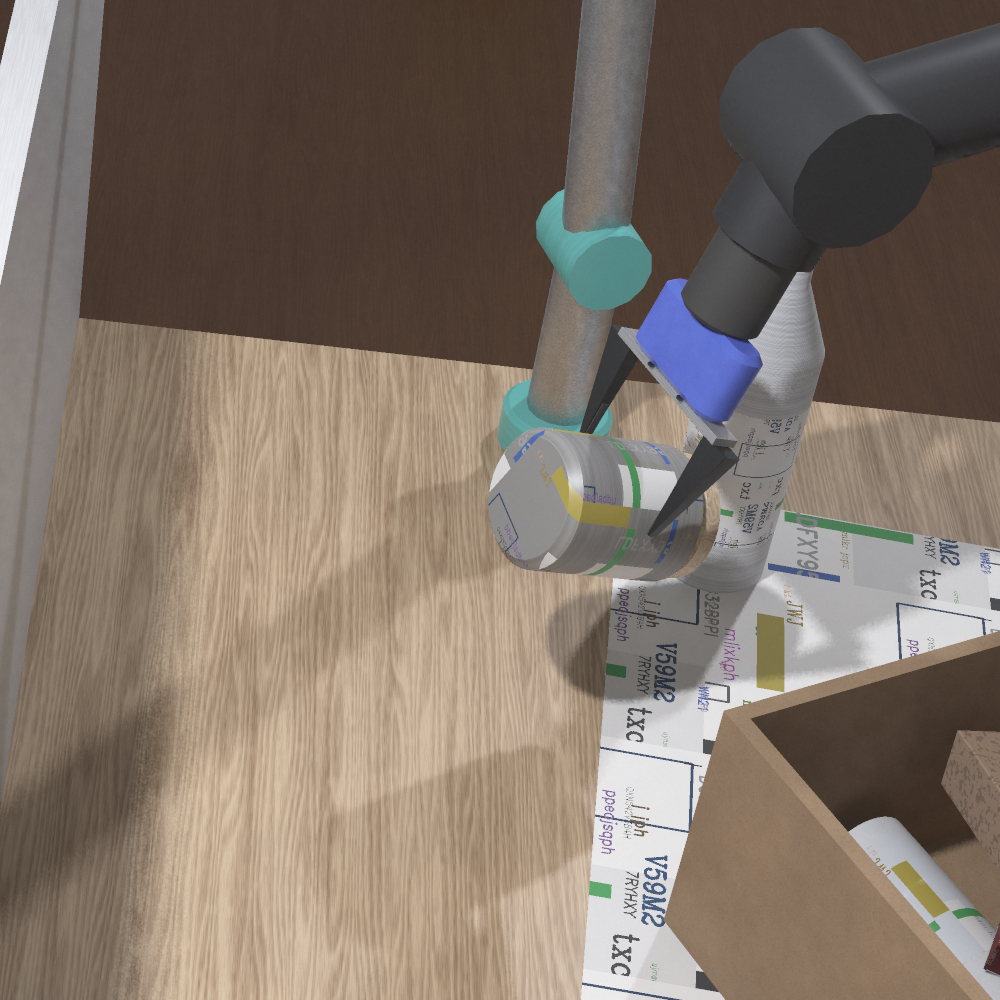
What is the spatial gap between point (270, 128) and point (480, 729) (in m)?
2.44

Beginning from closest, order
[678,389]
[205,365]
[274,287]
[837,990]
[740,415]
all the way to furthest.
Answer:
[837,990] < [678,389] < [740,415] < [205,365] < [274,287]

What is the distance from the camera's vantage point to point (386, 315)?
3666 mm

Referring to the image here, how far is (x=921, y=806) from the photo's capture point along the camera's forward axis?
1647 mm

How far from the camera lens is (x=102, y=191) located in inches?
149.47

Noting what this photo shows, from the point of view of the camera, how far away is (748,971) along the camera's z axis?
152.5cm

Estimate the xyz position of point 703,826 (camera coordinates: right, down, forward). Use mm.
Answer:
(117, 187, 1536)

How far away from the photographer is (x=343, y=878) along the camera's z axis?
1.58 meters

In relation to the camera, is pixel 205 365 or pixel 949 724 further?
pixel 205 365

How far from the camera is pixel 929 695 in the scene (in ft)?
5.16

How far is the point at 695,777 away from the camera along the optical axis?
5.574 feet

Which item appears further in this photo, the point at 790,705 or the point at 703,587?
the point at 703,587

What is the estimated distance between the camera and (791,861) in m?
1.47

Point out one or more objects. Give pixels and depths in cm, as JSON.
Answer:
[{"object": "jar", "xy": [596, 507], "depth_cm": 157.6}]

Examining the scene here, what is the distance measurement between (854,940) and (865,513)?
0.58m

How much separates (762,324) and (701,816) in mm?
288

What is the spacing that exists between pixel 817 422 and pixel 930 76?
0.56m

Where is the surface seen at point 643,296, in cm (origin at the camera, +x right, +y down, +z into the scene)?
(20.4, -29.0, 380.9)
